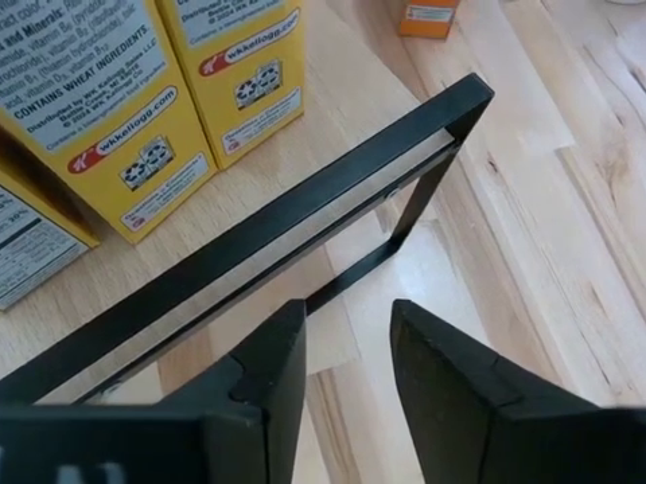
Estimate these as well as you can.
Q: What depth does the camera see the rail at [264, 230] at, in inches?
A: 5.1
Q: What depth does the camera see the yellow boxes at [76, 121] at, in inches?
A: 3.9
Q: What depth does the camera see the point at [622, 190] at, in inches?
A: 13.7
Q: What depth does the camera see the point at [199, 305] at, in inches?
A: 6.0
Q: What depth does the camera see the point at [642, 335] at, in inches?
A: 12.2
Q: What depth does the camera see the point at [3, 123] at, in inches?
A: 3.5
